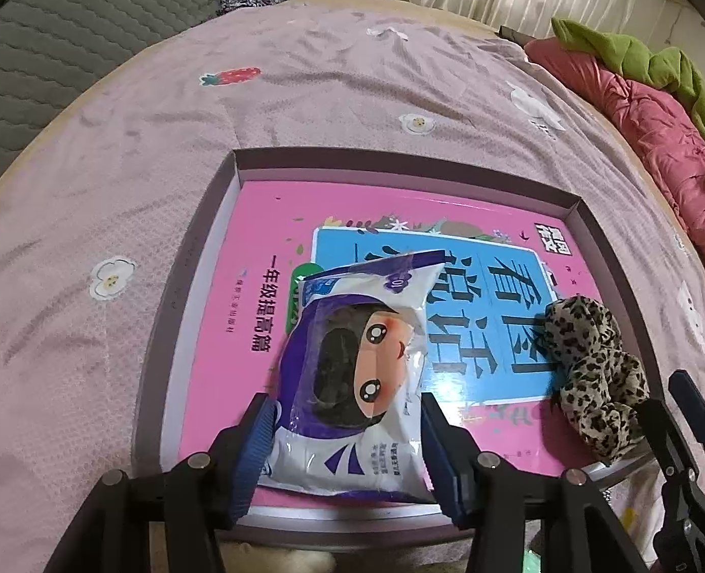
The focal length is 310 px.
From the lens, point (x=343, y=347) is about five inches away.
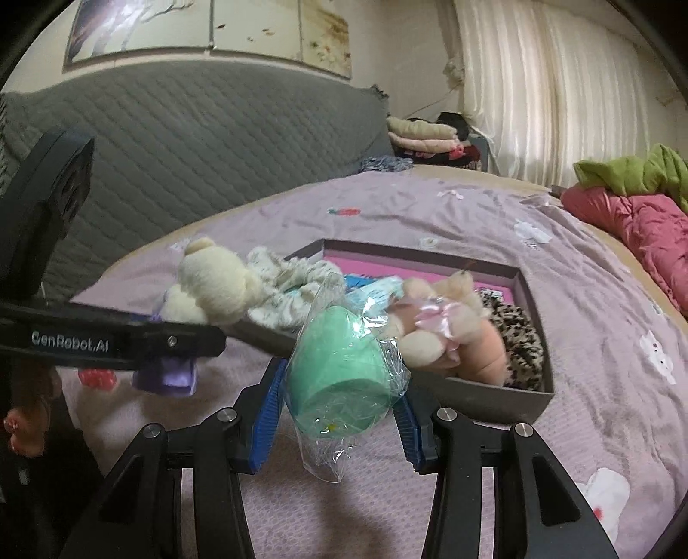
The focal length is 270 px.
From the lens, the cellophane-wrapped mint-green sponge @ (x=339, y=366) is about four inches away.
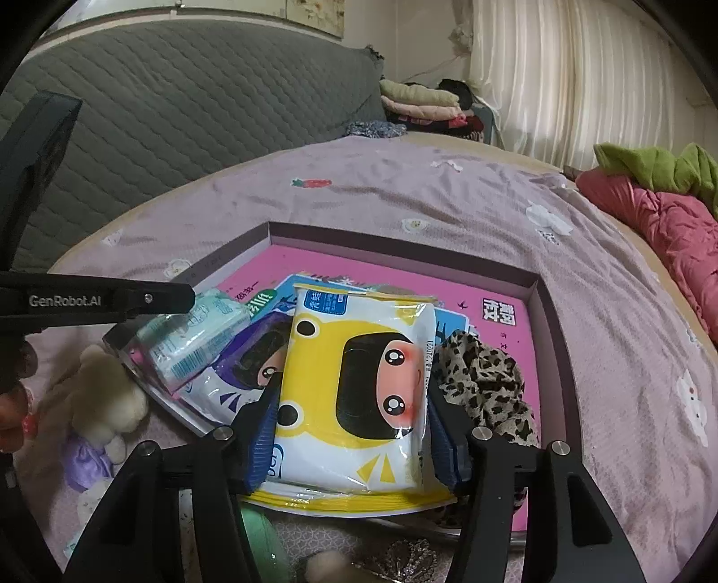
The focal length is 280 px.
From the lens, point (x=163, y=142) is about eighteen inches away.
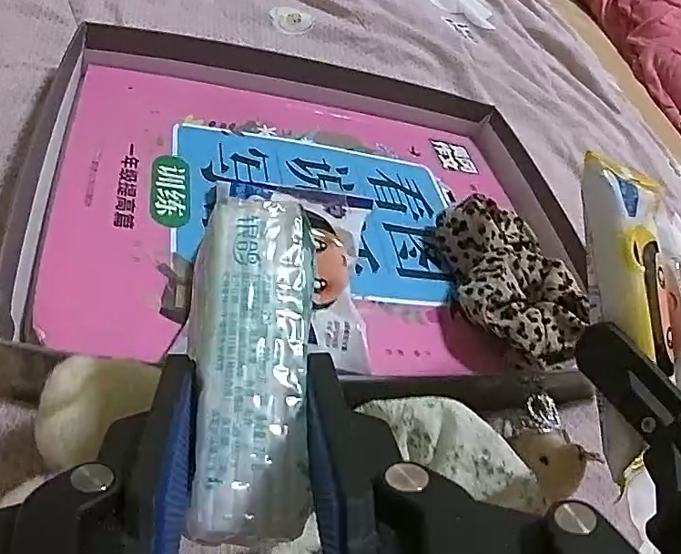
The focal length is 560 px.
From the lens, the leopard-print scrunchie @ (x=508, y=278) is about eleven inches away.
